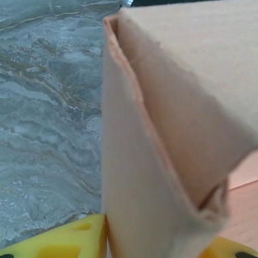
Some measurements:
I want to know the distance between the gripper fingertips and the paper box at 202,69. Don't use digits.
six centimetres
